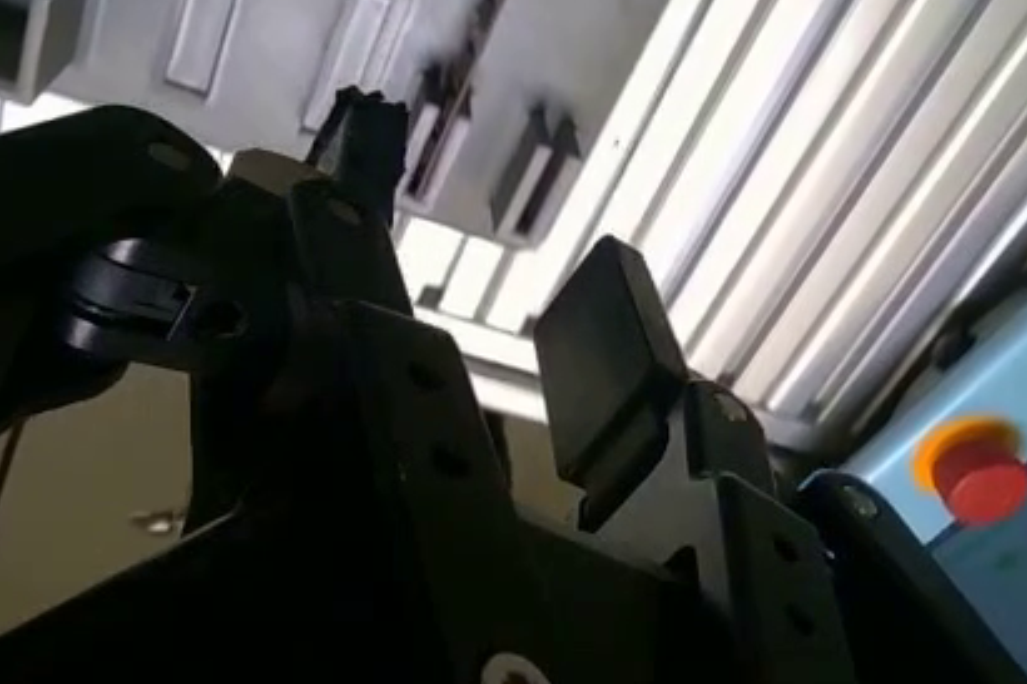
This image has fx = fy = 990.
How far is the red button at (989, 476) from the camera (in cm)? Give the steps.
Physical span ≈ 2.8 cm
Edges: (943, 500), (1021, 461)
Span in pixels = √((1021 − 943)² + (500 − 461)²) = 87 px
Distance = focal length × physical span / span in pixels = 990 × 2.8 / 87 = 31.9 cm
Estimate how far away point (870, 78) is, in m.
0.313
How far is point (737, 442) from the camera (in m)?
0.113
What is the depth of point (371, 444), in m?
0.079
